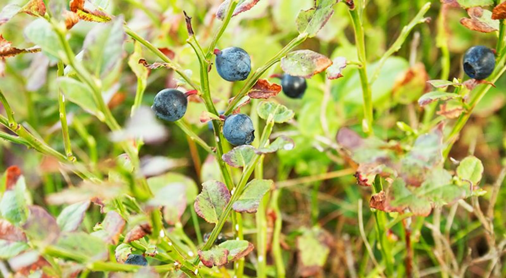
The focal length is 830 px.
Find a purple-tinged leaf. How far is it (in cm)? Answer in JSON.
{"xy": [304, 63], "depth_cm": 17.0}
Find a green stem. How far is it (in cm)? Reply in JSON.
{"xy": [363, 72], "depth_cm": 19.8}
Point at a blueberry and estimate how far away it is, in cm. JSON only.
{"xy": [233, 63], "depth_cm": 17.6}
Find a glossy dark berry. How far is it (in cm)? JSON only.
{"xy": [170, 104], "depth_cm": 17.1}
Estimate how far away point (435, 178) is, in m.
0.157
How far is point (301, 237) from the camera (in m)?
0.254
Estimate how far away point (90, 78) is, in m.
0.140
